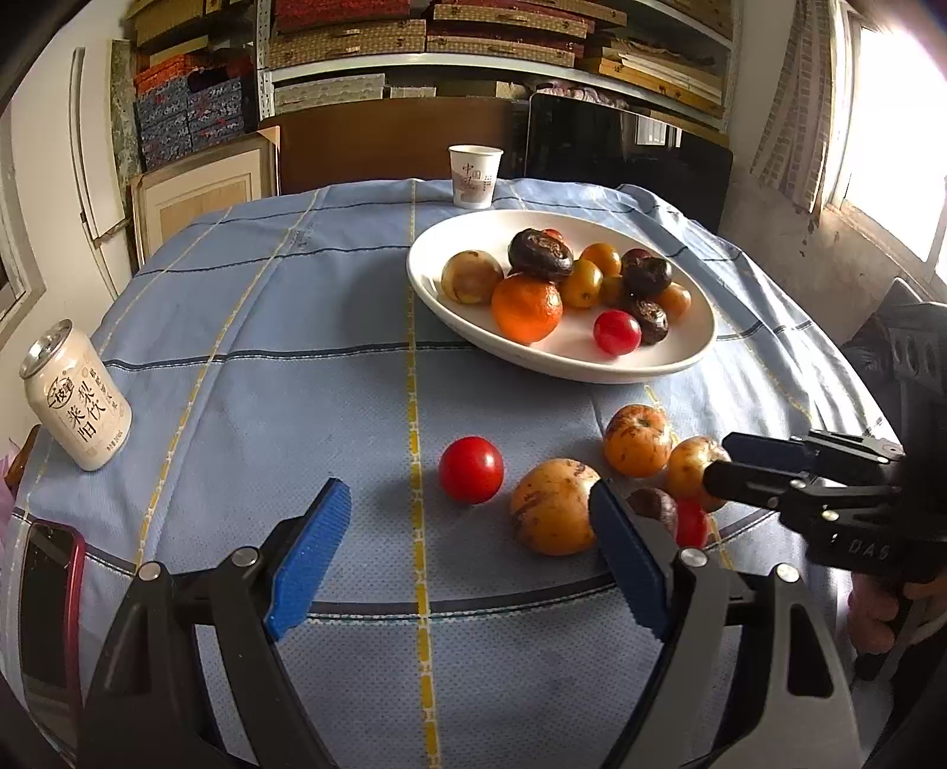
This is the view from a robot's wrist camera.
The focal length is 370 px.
(1) How far away from the viewer does the paper cup sit in centimetres?
Solution: about 41.9 centimeters
(2) need width of the red tomato
[centimetres]
Solution: about 2.9 centimeters
(3) Say the depth of the white plate. [centimetres]
Solution: about 21.9 centimeters
(4) What's the distance to the yellow-brown fruit from the camera position in centimetres?
Solution: about 13.6 centimeters
